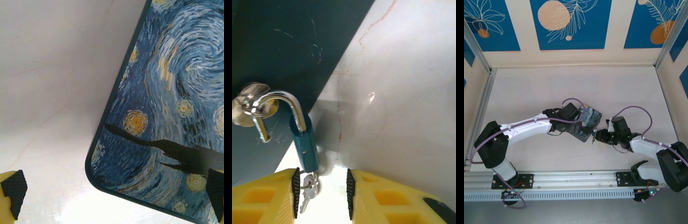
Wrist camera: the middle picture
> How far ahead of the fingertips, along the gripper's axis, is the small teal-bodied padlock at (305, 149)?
0.9 cm
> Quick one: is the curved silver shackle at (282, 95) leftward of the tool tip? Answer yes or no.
Yes
